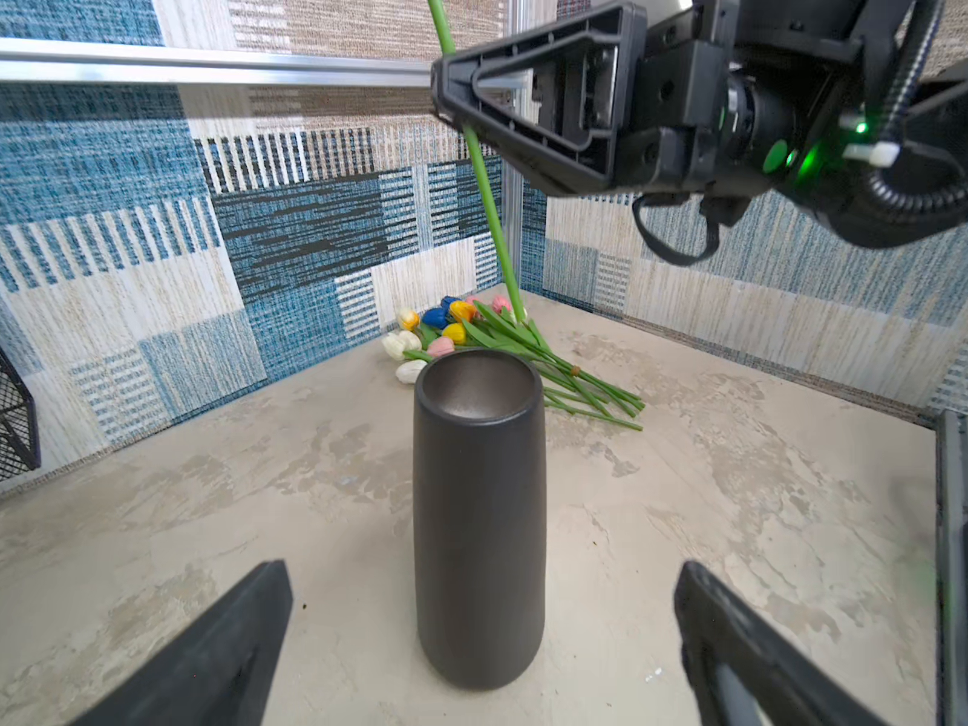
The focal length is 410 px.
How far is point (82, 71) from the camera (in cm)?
37.7
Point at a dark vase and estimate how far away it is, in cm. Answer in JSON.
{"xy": [478, 503], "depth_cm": 20.9}
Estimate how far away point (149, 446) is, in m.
0.50
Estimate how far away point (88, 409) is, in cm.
49.4
